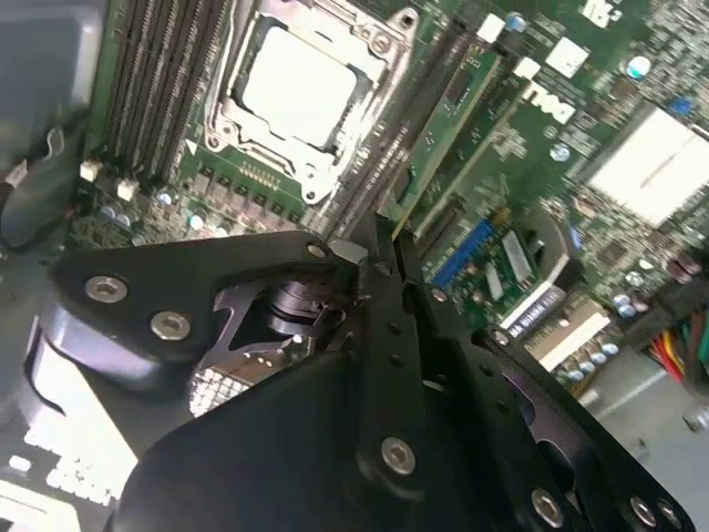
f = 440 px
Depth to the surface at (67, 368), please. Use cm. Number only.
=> 7.1
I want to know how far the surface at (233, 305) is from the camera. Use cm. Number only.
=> 9.9
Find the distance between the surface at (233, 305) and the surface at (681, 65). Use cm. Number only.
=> 20.6
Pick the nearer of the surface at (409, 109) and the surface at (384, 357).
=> surface at (384, 357)
